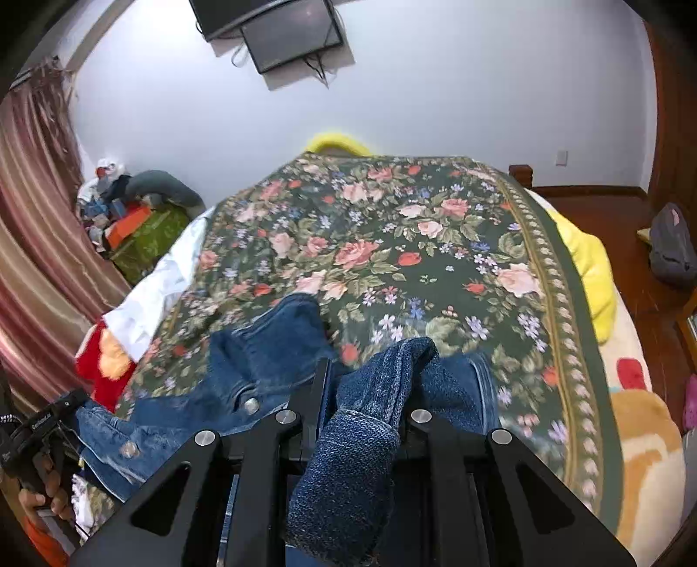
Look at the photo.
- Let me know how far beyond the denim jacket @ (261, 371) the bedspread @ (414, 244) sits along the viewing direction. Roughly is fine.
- Depth difference is 58 mm.
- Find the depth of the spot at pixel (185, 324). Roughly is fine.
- I'd estimate 402 mm.
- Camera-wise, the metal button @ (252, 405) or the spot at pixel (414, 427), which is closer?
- The spot at pixel (414, 427) is closer.
